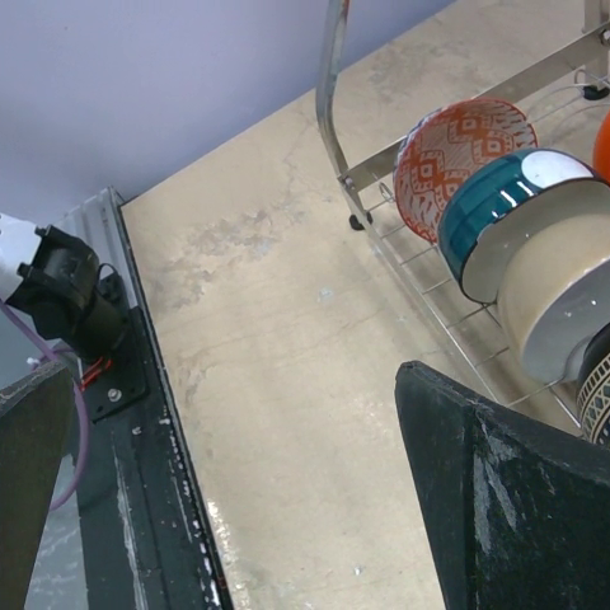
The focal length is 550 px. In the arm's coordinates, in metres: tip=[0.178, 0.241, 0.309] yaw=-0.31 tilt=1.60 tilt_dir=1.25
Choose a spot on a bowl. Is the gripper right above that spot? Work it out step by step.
Bowl: pixel (534, 189)
Going straight down, the gripper lands at: (435, 607)
Offset right in the image ≈ 0.126 m
Offset up in the image ≈ 0.186 m
Image right, in the arm's axes = (cos(yaw), sin(yaw)) = (cos(-0.31), sin(-0.31)) = (0.952, -0.305)
Image up, in the arm's axes = (-sin(yaw), cos(yaw)) = (0.305, 0.952)
Move = offset right × image right + offset up × image up = 0.126 × (0.952, -0.305) + 0.186 × (0.305, 0.952) = (0.177, 0.139) m
Goal = tip + move = (0.178, 0.241) + (0.177, 0.139) = (0.355, 0.380) m
Length of the move = √(0.177² + 0.139²) = 0.225 m
Lined up (within 0.02 m)? 0.225 ≥ 0.02, so no
